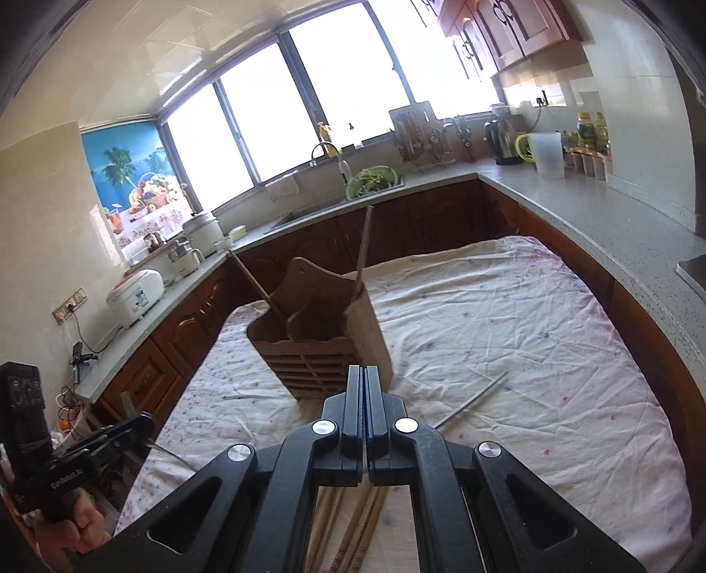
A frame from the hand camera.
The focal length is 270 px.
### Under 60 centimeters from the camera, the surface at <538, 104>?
no

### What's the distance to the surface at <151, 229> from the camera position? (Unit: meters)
1.571 meters

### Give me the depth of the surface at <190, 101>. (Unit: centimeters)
152.3 centimeters

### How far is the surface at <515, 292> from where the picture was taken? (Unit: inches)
15.7 inches

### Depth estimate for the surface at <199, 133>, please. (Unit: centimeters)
171.2 centimeters

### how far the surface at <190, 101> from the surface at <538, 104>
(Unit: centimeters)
260.9 centimeters

